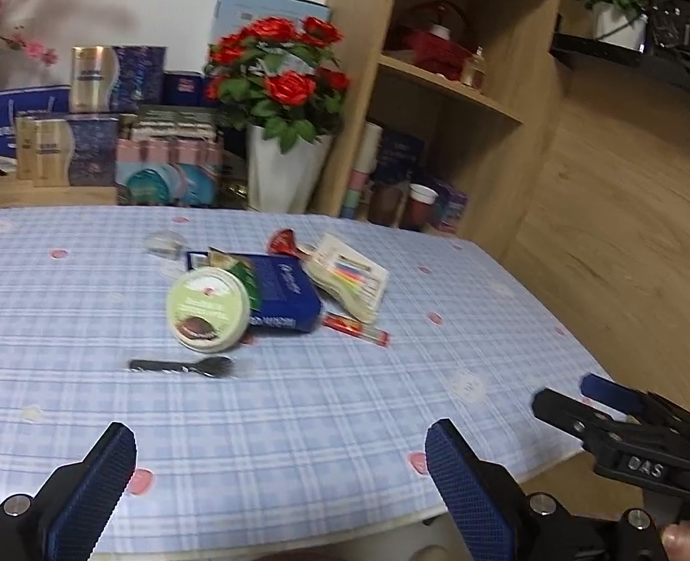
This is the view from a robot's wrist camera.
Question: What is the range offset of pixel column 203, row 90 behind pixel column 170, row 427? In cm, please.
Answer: 51.2 centimetres

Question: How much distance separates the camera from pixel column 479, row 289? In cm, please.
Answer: 73.5 centimetres

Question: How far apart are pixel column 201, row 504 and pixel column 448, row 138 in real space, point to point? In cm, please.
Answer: 111.0 centimetres

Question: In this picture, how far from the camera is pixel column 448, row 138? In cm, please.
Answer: 108.4 centimetres

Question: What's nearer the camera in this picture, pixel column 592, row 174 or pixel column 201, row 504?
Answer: pixel column 201, row 504

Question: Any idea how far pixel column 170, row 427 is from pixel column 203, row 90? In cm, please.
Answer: 79.2 centimetres

